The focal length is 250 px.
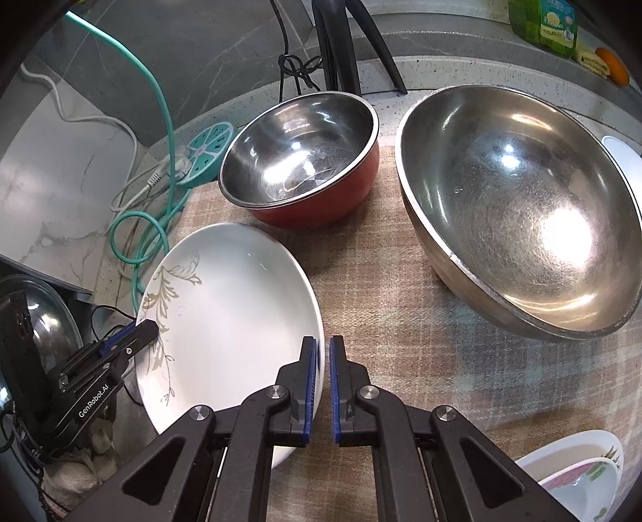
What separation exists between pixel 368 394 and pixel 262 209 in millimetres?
104

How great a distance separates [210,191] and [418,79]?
11.08 inches

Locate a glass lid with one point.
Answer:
[52,325]

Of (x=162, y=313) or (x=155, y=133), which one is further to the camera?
(x=155, y=133)

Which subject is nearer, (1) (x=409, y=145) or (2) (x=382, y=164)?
(1) (x=409, y=145)

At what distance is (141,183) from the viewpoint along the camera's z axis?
0.348m

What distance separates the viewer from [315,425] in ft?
0.443

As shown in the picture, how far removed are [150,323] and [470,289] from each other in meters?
0.227

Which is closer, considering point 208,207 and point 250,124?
point 250,124

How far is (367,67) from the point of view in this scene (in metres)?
0.213

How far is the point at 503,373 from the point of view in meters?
0.107

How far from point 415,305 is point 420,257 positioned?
3.0cm

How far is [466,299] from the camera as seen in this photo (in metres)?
0.081

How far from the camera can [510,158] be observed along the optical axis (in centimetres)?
10.3

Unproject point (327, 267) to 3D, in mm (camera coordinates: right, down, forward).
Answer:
(3, -7, 163)

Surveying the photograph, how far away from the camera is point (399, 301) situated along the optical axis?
5.52 inches

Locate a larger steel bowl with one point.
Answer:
[522, 209]

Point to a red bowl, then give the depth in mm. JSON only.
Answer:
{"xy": [301, 161], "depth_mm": 174}

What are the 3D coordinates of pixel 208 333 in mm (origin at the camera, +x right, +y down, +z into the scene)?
(-90, 43, 177)

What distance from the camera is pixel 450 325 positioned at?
0.415 ft
